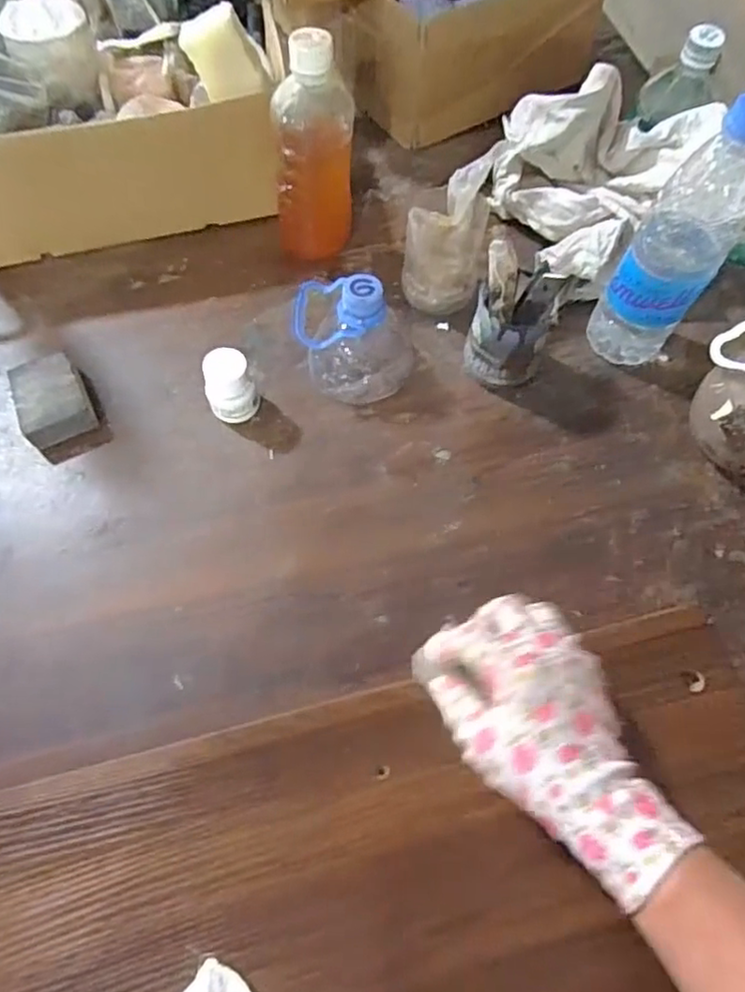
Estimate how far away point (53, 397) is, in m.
0.500
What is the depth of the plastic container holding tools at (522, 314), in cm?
51.0
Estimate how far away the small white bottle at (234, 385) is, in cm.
50.1
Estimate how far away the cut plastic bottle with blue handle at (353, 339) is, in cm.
51.5
